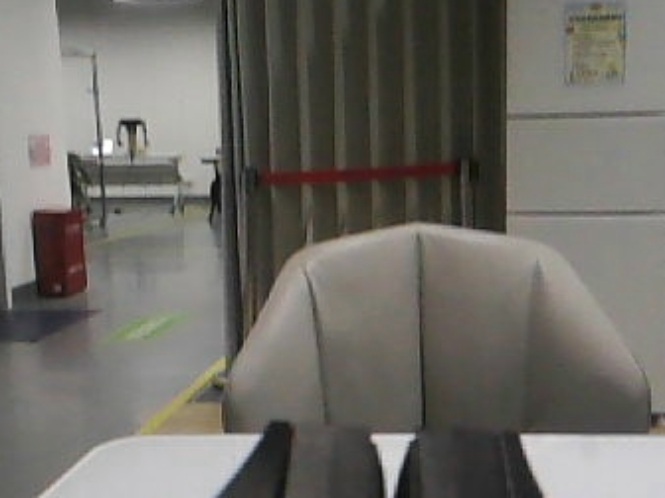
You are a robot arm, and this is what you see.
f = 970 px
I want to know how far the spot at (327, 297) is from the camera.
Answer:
Close to 47.3 inches.
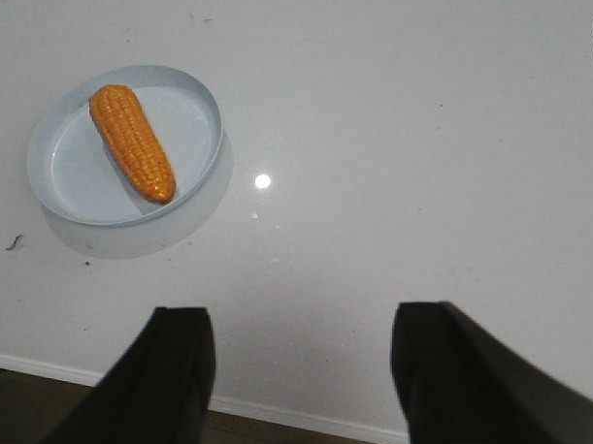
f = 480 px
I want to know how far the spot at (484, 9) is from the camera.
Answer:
Close to 20.2 inches.
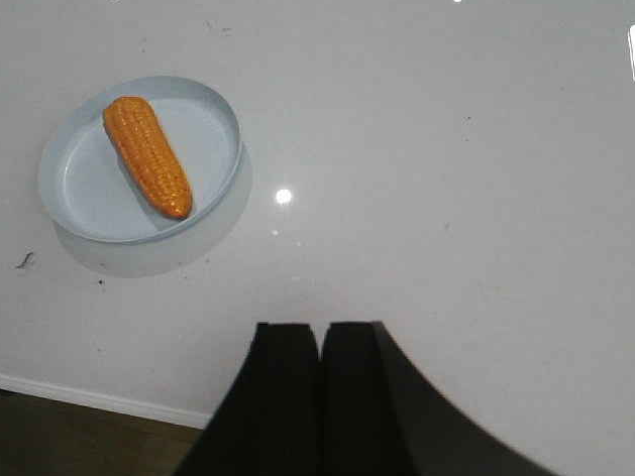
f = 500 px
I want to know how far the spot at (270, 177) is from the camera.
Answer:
Close to 17.5 inches.
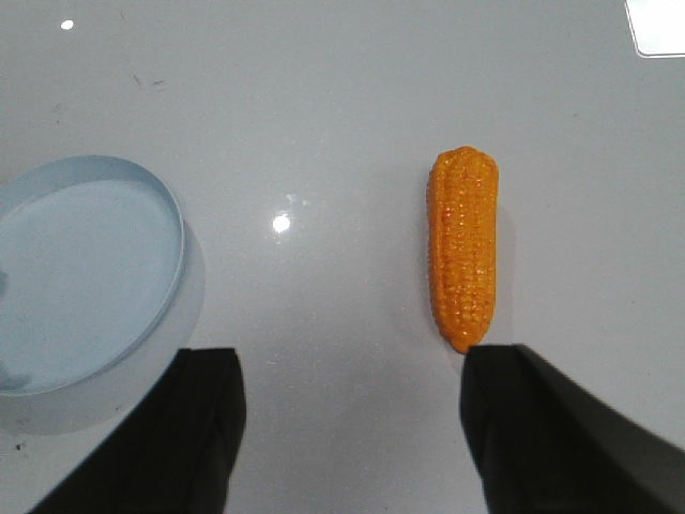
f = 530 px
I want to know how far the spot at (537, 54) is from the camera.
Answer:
Close to 17.1 inches.
